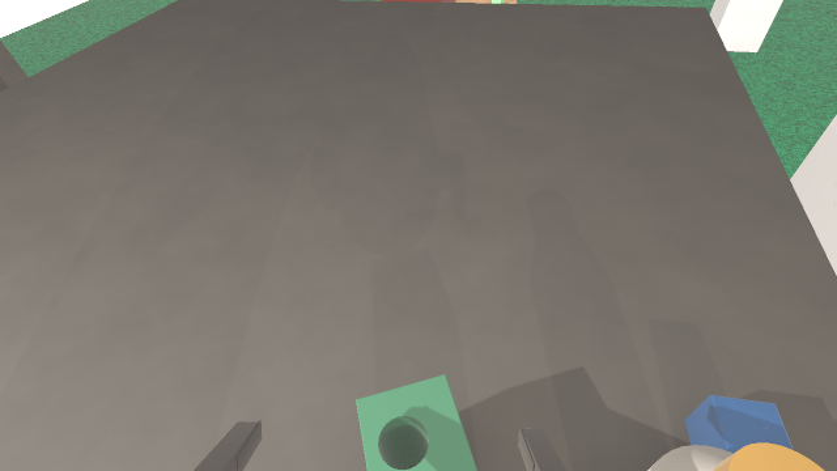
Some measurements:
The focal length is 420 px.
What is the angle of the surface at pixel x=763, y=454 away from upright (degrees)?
90 deg.
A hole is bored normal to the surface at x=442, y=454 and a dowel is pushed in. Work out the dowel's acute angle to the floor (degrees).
90 deg.
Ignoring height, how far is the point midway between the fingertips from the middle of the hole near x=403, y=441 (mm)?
9 millimetres.
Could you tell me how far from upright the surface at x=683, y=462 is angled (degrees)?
29 deg.
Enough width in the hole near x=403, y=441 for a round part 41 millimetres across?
No.
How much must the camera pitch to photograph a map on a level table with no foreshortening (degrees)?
44 deg.
